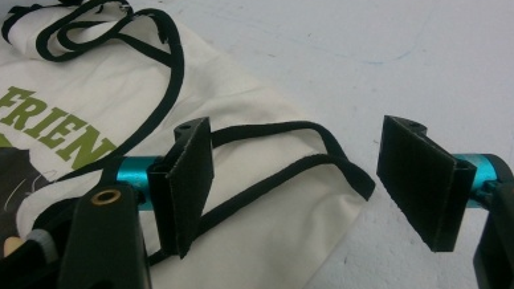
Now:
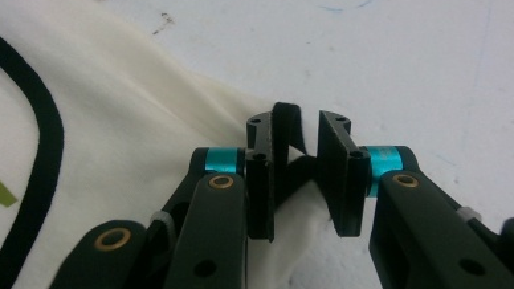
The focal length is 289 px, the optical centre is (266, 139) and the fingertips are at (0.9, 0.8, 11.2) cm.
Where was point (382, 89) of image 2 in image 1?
[422, 116]
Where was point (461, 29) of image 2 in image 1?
[499, 67]
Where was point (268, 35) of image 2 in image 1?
[322, 84]
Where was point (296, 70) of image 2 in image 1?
[345, 107]
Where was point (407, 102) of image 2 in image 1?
[447, 125]
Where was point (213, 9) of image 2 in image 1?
[282, 72]
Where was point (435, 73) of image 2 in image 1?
[474, 102]
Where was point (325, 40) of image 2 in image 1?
[369, 84]
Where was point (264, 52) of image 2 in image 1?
[319, 96]
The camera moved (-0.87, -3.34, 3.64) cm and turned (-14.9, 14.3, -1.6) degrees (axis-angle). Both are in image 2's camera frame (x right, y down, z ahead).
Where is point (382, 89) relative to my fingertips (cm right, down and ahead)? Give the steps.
In image 1: (422, 116)
Lens distortion: small
Corrected for the turn = (422, 116) rotated by (14.9, -14.3, 1.6) degrees = (345, 46)
Parallax in y = 46 − 89 = -43 px
Pixels from centre = 46 − 139 = -93 px
Depth = (focal length × move down − pixels from centre × move ahead) ÷ parallax = (289 × (-3.34) − (-93) × 3.64) ÷ (-43) = (-965.26 − (-338.52)) ÷ (-43) = -626.74 ÷ (-43) = 14.6 cm
Right of the camera = (x − centre x) × depth ÷ focal length = (382 − 266) × 14.6 ÷ 289 = 5.9 cm
Down from the camera = (y − centre y) × depth ÷ focal length = (89 − 139) × 14.6 ÷ 289 = -2.5 cm
Offset = (right, down, depth) − fingertips = (5.9, -2.5, 14.6) − (0.9, 0.8, 11.2) = (5.0, -3.3, 3.4) cm
If I closed now, would that point be between the fingertips? no
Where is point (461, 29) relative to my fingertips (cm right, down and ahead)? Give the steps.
In image 1: (499, 67)
Lens distortion: small
Corrected for the turn = (499, 67) rotated by (14.9, -14.3, 1.6) degrees = (416, 4)
Parallax in x = 416 − 461 = -45 px
Pixels from centre = 416 − 266 = 150 px
Depth = (focal length × move right − pixels from centre × move ahead) ÷ parallax = (289 × (-0.87) − 150 × 3.64) ÷ (-45) = (-251.43 − 546) ÷ (-45) = -797.43 ÷ (-45) = 17.7 cm
Right of the camera ≈ 12.1 cm
Down from the camera ≈ -6.8 cm
Offset = (right, down, depth) − fingertips = (12.1, -6.8, 17.7) − (0.9, 0.8, 11.2) = (11.2, -7.6, 6.5) cm
If I closed now, would that point be between the fingertips? no
